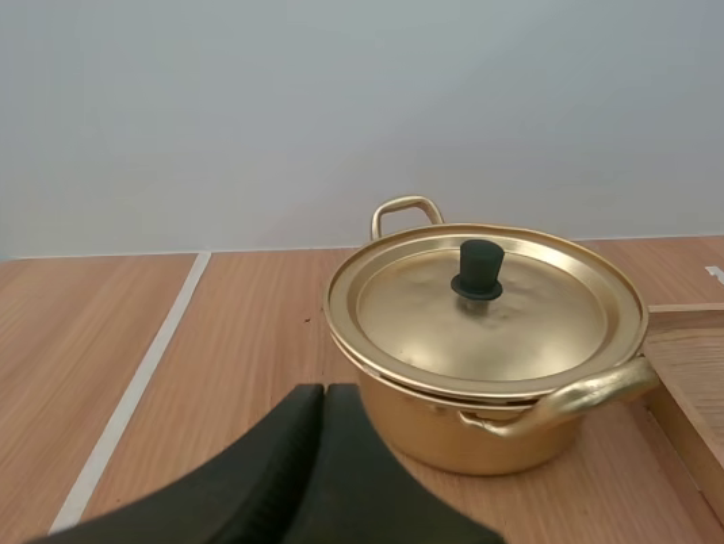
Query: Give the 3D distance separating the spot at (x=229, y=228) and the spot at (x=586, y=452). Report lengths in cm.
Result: That's roughly 34.9 cm.
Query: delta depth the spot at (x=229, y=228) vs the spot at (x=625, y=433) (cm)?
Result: My estimate is 20.1 cm.
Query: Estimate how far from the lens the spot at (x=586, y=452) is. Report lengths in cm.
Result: Maybe 27.7 cm.
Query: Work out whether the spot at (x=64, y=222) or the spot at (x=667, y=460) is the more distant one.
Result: The spot at (x=64, y=222), I'd say.
